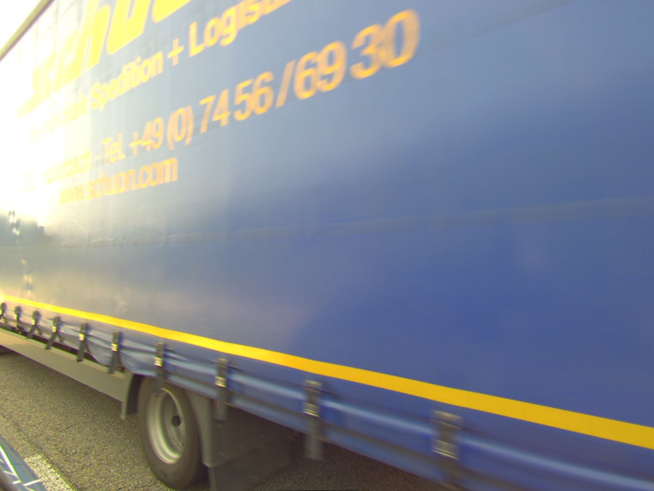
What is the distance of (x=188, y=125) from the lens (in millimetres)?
2135

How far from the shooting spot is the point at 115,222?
110 inches

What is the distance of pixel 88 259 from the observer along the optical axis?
303cm

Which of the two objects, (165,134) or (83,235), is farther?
(83,235)

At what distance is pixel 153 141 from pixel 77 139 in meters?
1.19

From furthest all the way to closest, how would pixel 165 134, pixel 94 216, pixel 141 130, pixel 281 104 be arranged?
pixel 94 216 → pixel 141 130 → pixel 165 134 → pixel 281 104

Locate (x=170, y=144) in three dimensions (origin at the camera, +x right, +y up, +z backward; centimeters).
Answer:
(-94, 58, -240)

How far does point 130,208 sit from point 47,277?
1590 mm

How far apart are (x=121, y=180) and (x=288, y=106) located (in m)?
1.74

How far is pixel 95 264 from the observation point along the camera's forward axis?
9.62 ft

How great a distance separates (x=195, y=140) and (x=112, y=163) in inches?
44.6

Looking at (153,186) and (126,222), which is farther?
(126,222)

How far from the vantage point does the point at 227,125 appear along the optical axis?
210cm

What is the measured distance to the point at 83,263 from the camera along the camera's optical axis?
3051 mm

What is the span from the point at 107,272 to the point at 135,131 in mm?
967

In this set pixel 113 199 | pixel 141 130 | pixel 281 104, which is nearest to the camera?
pixel 281 104

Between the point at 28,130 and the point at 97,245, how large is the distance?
204 centimetres

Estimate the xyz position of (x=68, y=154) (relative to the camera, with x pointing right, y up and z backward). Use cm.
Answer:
(-216, 73, -336)

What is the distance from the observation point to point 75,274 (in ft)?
10.4

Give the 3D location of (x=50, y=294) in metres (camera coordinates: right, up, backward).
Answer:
(-2.43, -0.42, -3.53)

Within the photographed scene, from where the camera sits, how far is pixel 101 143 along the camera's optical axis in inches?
117

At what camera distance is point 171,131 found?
7.68ft

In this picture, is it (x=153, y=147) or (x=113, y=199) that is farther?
(x=113, y=199)
